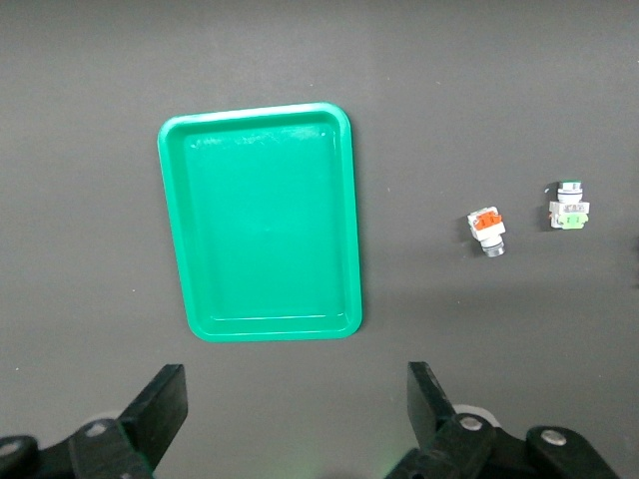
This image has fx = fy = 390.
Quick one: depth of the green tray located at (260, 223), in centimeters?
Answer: 56.8 centimeters
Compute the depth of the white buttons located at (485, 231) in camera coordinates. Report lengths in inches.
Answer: 20.1 inches
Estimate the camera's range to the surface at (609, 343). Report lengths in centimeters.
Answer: 56.3 centimeters
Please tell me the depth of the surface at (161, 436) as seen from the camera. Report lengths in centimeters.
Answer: 12.8 centimeters
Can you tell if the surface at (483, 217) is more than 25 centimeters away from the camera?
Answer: yes
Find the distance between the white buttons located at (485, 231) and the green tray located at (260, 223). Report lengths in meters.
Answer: 0.313 meters
